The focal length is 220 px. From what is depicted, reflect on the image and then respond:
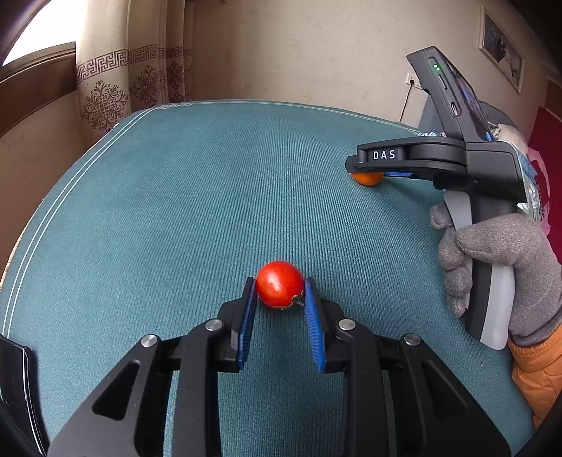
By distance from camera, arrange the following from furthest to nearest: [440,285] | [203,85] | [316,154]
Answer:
[203,85], [316,154], [440,285]

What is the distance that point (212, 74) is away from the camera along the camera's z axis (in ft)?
3.412

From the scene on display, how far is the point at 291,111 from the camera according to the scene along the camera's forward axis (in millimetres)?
393

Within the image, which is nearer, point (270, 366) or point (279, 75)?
point (270, 366)

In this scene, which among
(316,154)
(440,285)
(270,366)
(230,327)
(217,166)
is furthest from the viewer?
(316,154)

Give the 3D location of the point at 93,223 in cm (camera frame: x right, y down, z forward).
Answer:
(-17.5, -0.7, 14.9)

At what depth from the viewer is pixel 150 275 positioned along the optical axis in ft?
0.422

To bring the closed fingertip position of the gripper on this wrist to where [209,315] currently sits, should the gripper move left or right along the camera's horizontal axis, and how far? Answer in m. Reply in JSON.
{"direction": "left", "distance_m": 0.042}

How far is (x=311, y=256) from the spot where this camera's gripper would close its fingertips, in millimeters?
40

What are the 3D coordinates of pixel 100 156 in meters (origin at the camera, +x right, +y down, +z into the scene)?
(-0.262, -0.109, 0.222)

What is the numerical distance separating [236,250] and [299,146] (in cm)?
18.6

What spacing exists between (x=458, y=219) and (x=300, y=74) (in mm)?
1395

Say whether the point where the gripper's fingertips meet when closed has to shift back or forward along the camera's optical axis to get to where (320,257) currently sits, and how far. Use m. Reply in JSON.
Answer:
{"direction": "forward", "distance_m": 0.028}

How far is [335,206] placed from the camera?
0.200 metres

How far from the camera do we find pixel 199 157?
9.06 inches

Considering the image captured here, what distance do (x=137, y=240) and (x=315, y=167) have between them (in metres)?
0.200

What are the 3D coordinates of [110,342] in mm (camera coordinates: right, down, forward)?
(-106, 70, 91)

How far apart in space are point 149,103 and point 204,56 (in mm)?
774

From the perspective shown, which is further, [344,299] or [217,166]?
[217,166]

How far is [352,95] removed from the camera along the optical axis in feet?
3.990

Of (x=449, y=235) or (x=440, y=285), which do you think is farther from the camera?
(x=440, y=285)

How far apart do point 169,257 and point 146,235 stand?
3.3 centimetres

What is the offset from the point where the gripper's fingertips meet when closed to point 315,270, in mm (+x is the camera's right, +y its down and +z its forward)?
(26, -7, 19)

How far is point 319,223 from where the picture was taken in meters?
0.182

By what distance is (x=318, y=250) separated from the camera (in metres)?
0.162

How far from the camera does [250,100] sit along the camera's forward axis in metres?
0.434

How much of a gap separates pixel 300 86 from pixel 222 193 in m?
1.337
